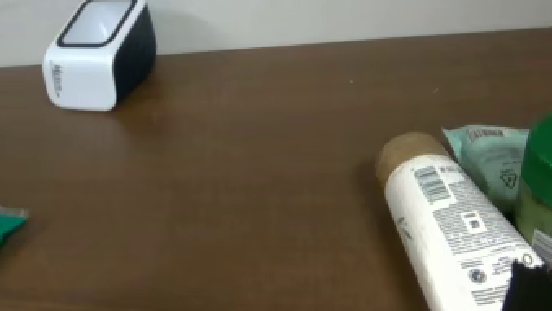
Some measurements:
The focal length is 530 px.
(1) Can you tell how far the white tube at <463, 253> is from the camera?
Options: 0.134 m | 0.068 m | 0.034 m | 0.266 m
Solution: 0.266 m
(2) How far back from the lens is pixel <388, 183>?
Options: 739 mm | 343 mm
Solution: 343 mm
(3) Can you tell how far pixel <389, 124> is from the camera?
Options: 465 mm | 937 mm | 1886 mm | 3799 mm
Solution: 465 mm
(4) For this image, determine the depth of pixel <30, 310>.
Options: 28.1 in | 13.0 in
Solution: 13.0 in
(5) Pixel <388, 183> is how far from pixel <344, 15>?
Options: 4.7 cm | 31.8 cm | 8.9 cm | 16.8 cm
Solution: 31.8 cm
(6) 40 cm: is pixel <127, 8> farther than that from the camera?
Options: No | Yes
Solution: Yes
